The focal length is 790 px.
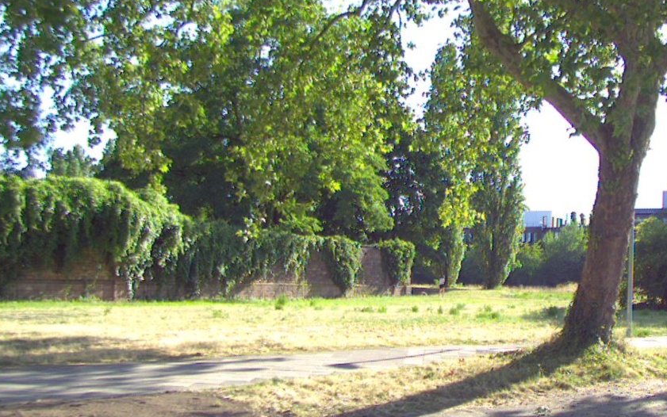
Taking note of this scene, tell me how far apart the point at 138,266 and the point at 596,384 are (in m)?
26.4

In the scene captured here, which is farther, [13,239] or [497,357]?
[13,239]

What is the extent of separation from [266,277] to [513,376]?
31.8m

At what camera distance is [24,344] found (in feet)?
41.5

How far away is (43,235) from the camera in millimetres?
29918

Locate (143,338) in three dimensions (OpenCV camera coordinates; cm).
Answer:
(-339, 227, 1436)

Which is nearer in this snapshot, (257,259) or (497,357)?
(497,357)

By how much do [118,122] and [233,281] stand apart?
78.8 feet

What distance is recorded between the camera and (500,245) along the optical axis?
71.2 meters

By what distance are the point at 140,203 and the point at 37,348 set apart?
2123 centimetres

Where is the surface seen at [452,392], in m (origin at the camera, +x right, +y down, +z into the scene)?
(1.49, 2.20, 9.58)

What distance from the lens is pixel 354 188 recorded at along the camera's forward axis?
144 ft

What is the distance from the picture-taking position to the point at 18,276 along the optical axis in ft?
97.8

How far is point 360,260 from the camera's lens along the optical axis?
48.9 meters

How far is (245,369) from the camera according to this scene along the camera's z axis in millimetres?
10921

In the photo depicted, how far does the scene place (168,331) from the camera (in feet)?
52.9

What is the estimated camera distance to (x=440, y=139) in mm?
20152

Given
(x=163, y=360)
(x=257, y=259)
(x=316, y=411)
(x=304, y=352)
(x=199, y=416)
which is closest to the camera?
(x=199, y=416)

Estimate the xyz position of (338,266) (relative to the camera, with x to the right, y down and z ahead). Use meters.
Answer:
(0.32, 3.35, 46.40)

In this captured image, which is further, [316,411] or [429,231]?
[429,231]

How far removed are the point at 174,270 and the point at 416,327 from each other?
1949 cm

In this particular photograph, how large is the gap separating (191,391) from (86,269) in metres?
24.4

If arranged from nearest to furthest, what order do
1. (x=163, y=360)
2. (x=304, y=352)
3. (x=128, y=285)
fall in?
(x=163, y=360), (x=304, y=352), (x=128, y=285)
